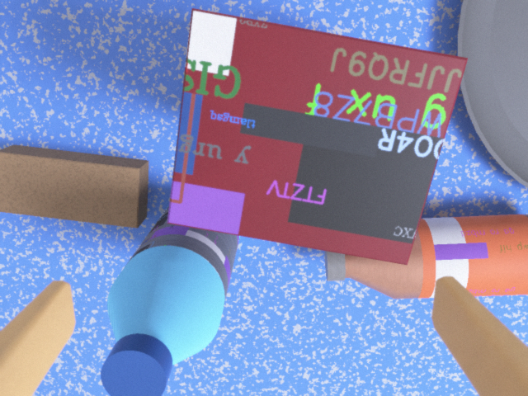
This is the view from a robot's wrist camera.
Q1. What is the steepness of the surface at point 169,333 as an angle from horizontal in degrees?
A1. 63

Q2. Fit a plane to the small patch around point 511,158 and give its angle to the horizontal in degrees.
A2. 28

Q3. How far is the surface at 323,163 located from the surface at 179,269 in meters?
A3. 0.119

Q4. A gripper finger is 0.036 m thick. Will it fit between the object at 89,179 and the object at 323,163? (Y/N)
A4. Y.

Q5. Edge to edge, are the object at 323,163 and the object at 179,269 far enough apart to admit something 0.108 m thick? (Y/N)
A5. N.

